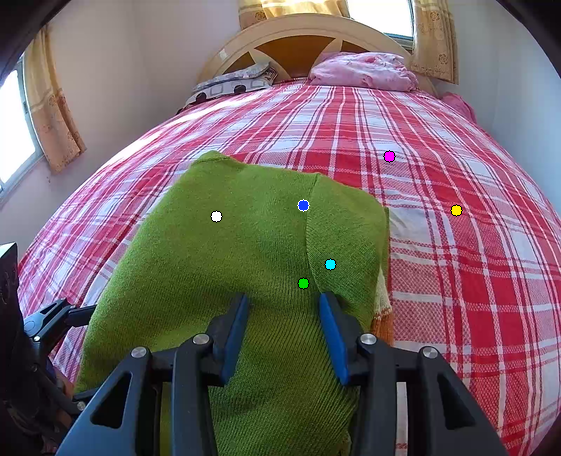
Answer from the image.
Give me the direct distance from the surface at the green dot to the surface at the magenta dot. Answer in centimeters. 25.6 cm
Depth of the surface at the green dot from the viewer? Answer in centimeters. 11.9 cm
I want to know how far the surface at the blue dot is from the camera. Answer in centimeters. 14.9 cm
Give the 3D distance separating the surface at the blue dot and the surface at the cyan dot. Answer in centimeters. 5.2 cm
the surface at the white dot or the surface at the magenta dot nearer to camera the surface at the white dot
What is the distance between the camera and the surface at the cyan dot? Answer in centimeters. 11.6 cm
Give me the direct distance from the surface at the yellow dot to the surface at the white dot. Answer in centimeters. 24.4 cm
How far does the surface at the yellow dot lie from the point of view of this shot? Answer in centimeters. 18.1 cm
